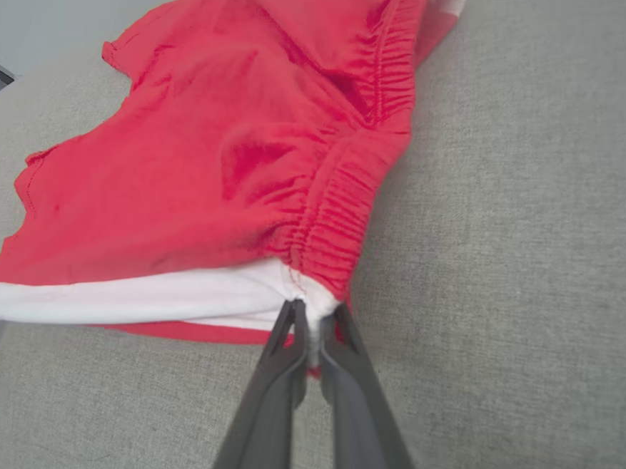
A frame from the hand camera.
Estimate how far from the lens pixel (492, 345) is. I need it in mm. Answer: That's 118 millimeters.
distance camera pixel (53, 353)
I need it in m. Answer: About 0.226 meters from the camera.
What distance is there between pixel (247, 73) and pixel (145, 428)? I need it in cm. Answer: Just about 19.9 centimeters.
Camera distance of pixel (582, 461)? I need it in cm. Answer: Roughly 9.5 centimeters.
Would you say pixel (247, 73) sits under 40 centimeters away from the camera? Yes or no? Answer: Yes.
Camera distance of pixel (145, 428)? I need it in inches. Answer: Close to 7.0 inches.
